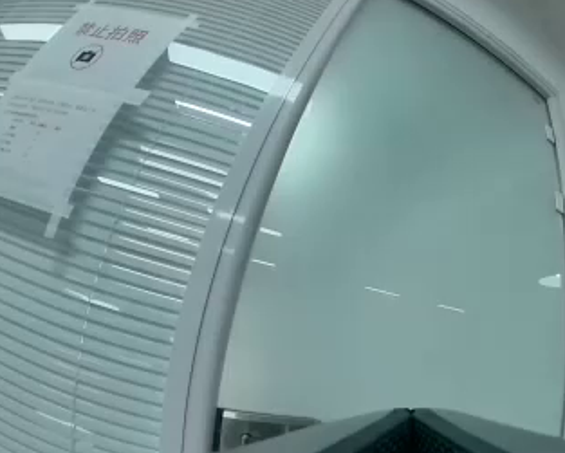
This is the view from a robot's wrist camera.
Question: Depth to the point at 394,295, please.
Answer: 46.1 cm

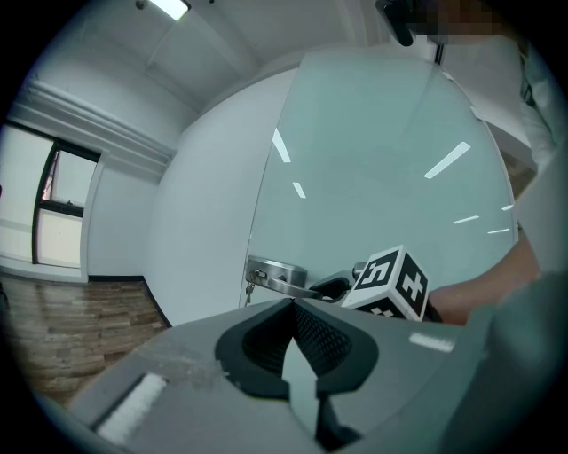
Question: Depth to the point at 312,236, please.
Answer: 35.5 cm

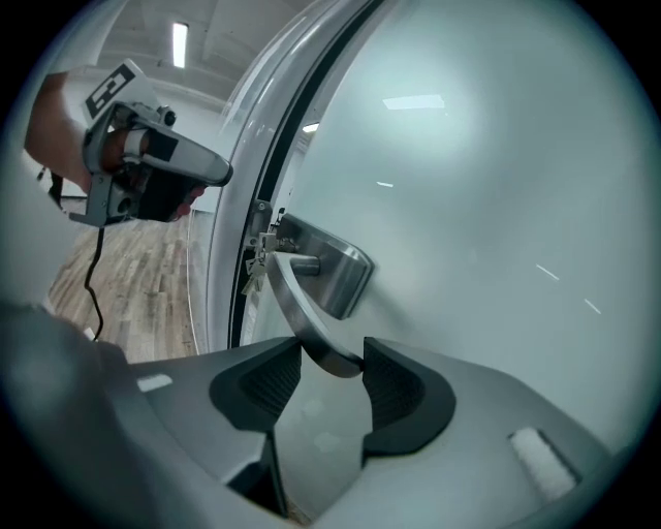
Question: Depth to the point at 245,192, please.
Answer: 17.5 cm

